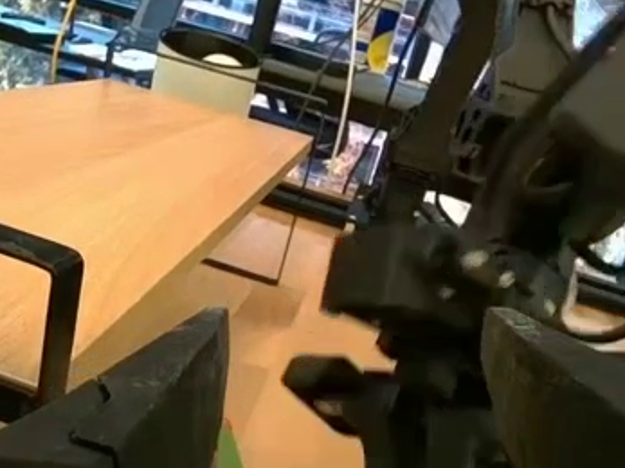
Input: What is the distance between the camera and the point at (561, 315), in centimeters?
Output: The camera is 25.5 cm from the point at (561, 315).
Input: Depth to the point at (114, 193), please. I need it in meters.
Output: Approximately 0.256 m.
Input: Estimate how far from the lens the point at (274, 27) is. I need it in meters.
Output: It's 1.157 m away.
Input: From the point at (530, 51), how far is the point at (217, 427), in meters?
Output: It's about 0.289 m.
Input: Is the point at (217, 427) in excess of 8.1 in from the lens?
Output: No.
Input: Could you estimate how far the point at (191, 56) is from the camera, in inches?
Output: About 23.1 in from the camera.
